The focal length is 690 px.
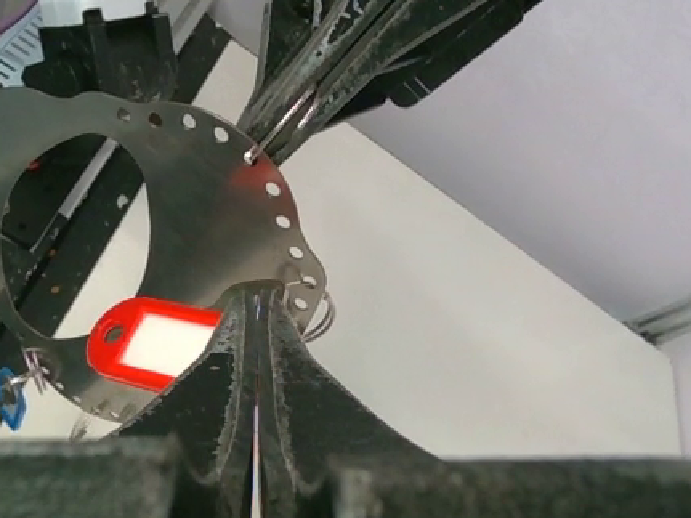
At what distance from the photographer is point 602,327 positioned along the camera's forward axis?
0.900m

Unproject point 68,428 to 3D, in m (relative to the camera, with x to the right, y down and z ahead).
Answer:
(-0.188, 0.115, 0.452)

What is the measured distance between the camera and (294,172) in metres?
0.695

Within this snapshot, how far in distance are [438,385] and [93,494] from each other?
66.7 cm

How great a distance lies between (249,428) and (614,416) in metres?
0.825

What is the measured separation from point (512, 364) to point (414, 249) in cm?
16.1

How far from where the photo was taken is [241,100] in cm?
69.5

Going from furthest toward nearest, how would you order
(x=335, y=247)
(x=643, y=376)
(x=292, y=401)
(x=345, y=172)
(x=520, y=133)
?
1. (x=643, y=376)
2. (x=520, y=133)
3. (x=345, y=172)
4. (x=335, y=247)
5. (x=292, y=401)

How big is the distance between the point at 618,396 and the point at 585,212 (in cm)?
22.4

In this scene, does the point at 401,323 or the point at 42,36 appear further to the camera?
the point at 401,323

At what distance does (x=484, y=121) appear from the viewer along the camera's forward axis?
0.822 meters

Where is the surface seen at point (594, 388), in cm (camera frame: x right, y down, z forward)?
(28.1, 14.8, 83.5)

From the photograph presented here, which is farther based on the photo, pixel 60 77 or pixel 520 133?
pixel 520 133

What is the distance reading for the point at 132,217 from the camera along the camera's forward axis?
1.824 feet

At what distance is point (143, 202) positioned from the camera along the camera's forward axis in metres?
0.568

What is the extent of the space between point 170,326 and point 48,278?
0.380 m

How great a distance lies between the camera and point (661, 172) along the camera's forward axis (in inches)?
32.58

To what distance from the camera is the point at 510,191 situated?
2.928 feet

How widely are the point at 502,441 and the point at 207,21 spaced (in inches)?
20.69

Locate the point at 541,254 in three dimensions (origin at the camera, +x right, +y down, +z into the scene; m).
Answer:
(0.258, -0.007, 0.965)

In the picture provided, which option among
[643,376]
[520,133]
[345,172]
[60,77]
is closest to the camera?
[60,77]

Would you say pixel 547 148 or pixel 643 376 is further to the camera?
pixel 643 376

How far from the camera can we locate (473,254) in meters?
0.809
